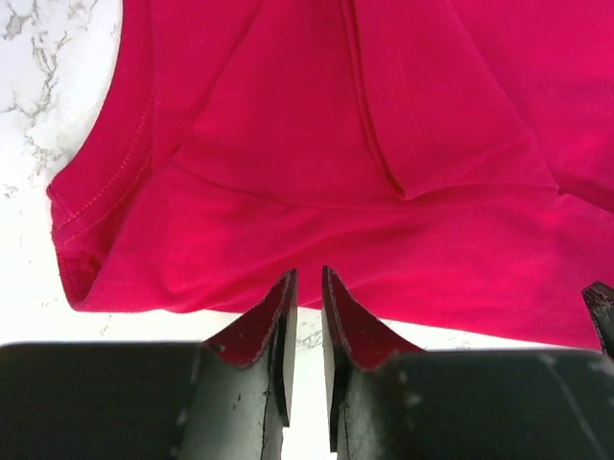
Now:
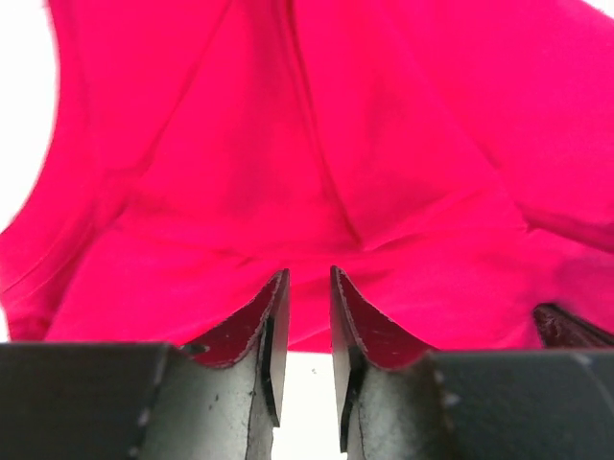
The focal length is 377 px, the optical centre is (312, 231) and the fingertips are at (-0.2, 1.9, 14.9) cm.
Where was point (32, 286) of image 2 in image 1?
[85, 225]
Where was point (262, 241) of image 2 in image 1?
[305, 190]
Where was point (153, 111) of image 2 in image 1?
[209, 57]
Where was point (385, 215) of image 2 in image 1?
[424, 167]
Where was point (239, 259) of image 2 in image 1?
[282, 206]
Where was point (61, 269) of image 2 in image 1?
[114, 209]
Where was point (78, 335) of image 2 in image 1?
[128, 279]
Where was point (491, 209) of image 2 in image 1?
[525, 166]
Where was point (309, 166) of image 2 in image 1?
[353, 117]
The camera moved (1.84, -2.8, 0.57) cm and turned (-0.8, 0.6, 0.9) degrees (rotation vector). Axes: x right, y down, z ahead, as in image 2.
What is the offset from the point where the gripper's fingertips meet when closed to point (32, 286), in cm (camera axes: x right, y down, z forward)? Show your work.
Same point in image 1: (85, 225)
Lens distortion: small
Without the rotation = (85, 225) rotated by (0.8, -0.6, -0.9) degrees = (79, 223)
Parallax in y = 223 - 286 = -63 px
Pixels from centre = 223 - 231 = -8 px
Depth = (focal length * move down - pixels from centre * move ahead) / parallax = (377 * (-2.8) - (-8) * 0.57) / (-63) = (-1055.6 - (-4.56)) / (-63) = -1051.04 / (-63) = 16.7 cm
Right of the camera ≈ -12.6 cm
Down from the camera ≈ 2.5 cm
Offset = (right, down, depth) - fingertips = (-12.6, 2.5, 16.7) - (-0.2, 1.9, 14.9) = (-12.4, 0.6, 1.8) cm
Between the fingers? no
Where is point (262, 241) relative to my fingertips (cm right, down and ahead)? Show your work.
Same point in image 1: (305, 190)
Lens distortion: small
Without the rotation = (305, 190) rotated by (0.8, -0.6, -0.9) degrees = (300, 185)
Parallax in y = 185 - 241 = -56 px
Pixels from centre = 185 - 231 = -46 px
Depth = (focal length * move down - pixels from centre * move ahead) / parallax = (377 * (-2.8) - (-46) * 0.57) / (-56) = (-1055.6 - (-26.22)) / (-56) = -1029.38 / (-56) = 18.4 cm
Right of the camera = (x - centre x) * depth / focal length = (262 - 312) * 18.4 / 377 = -2.4 cm
Down from the camera = (y - centre y) * depth / focal length = (241 - 231) * 18.4 / 377 = 0.5 cm
Offset = (right, down, depth) - fingertips = (-2.4, 0.5, 18.4) - (-0.2, 1.9, 14.9) = (-2.2, -1.4, 3.5) cm
Between the fingers? no
